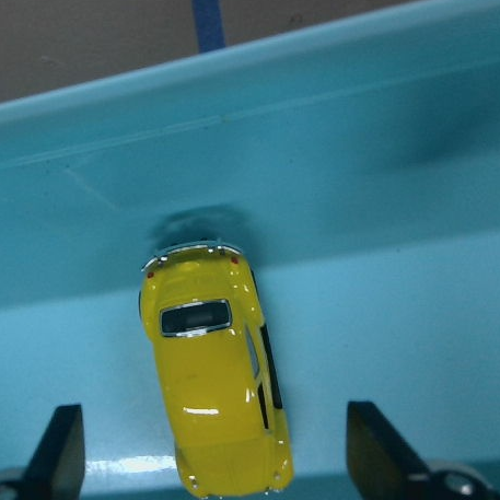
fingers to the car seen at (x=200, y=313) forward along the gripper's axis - 27 mm
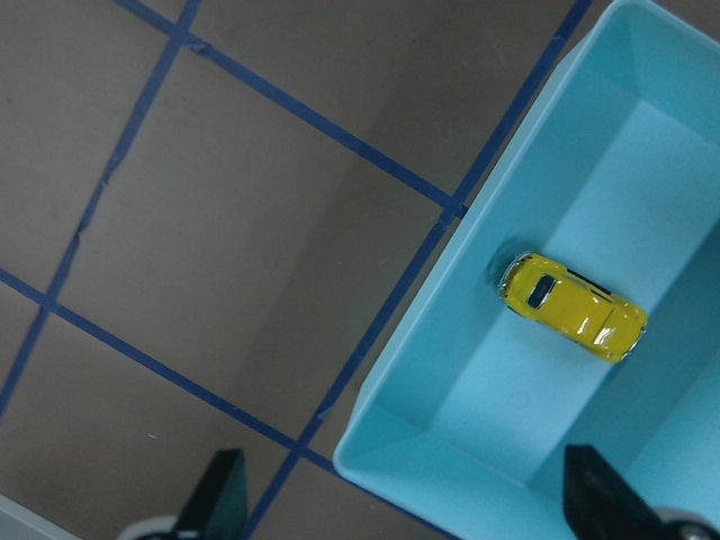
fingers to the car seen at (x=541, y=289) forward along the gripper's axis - 212 mm
